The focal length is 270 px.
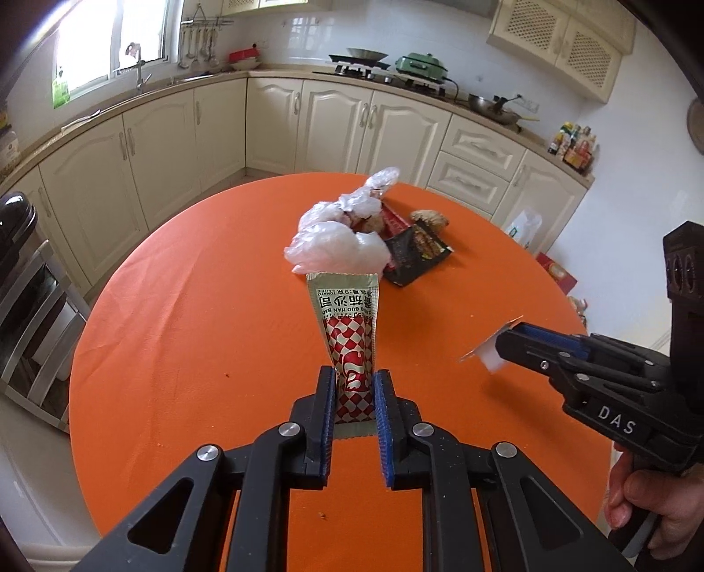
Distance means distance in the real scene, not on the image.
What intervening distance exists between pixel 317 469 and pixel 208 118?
160.8 cm

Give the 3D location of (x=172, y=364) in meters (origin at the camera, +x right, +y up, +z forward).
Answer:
(-0.130, -0.041, 0.163)

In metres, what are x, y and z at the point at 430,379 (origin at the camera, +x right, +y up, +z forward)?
(0.058, -0.054, 0.195)

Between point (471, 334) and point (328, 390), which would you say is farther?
point (471, 334)

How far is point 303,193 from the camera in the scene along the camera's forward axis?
0.323 m

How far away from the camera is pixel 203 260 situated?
0.228 metres

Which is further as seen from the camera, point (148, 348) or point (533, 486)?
point (148, 348)

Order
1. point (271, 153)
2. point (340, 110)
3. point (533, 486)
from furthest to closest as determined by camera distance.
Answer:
point (271, 153) > point (340, 110) > point (533, 486)

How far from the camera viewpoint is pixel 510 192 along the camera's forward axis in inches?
44.80

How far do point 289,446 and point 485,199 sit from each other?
58.07 inches

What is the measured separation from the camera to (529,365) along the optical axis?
139 mm

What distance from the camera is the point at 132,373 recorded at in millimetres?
150

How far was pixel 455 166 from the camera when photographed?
1.170 m

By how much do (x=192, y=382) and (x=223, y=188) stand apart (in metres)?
1.691

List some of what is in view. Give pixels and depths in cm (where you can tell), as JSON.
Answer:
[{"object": "round orange table", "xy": [198, 317], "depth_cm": 19.2}, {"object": "red-and-white checked sauce packet", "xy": [350, 326], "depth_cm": 13.8}, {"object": "sachet", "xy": [491, 350]}]

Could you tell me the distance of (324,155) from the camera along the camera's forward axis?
4.476 ft

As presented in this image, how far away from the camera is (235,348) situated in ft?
0.598

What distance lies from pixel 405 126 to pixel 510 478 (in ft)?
4.644
